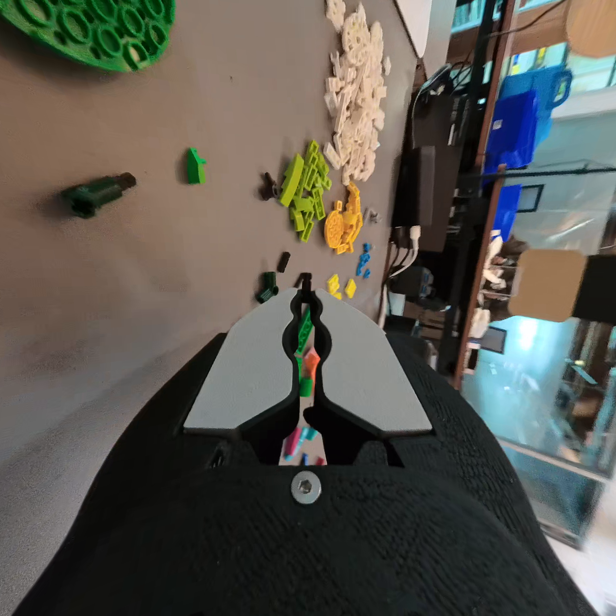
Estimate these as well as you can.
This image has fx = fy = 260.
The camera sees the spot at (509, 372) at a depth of 321.7 centimeters.
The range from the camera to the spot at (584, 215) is 275.1 centimeters.
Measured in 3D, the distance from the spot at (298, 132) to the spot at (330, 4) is 8.7 centimeters.
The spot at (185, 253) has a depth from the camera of 12.5 centimeters.
